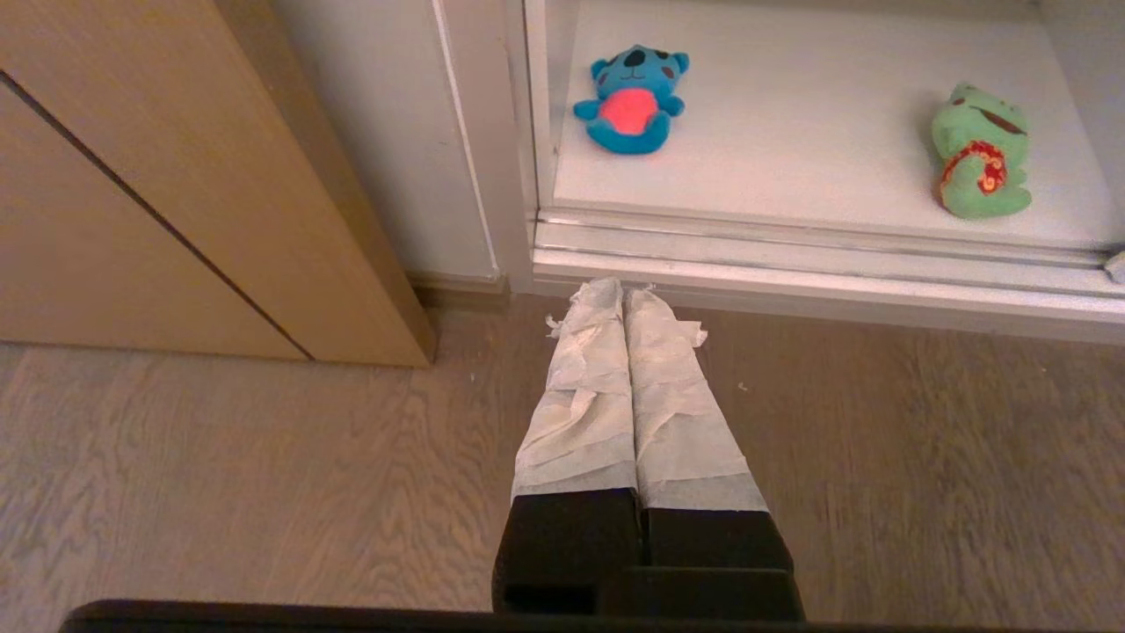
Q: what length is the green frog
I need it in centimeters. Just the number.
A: 17.2
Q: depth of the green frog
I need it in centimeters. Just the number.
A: 71.5
